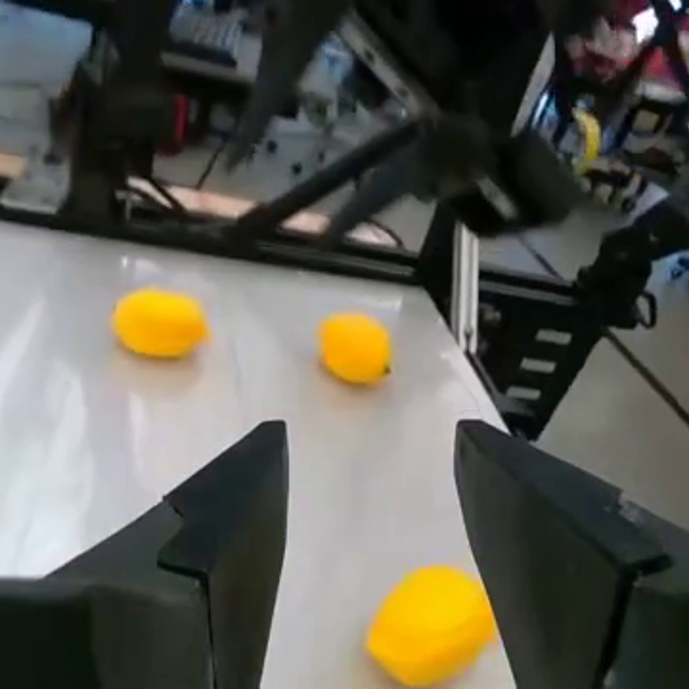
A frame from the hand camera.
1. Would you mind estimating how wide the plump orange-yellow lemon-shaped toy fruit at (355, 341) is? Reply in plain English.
Somewhere near 5.6 cm.
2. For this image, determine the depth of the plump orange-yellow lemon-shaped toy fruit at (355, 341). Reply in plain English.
49.0 cm from the camera.
